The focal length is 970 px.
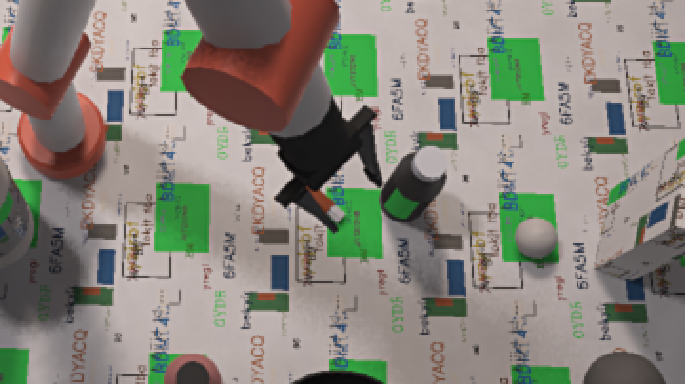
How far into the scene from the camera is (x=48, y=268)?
956mm

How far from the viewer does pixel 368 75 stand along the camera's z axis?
1073mm

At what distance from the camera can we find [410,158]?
0.940 m

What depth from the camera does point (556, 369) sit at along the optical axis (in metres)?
1.009

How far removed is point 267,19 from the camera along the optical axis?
0.523 meters

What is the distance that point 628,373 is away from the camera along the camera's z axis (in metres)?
0.948
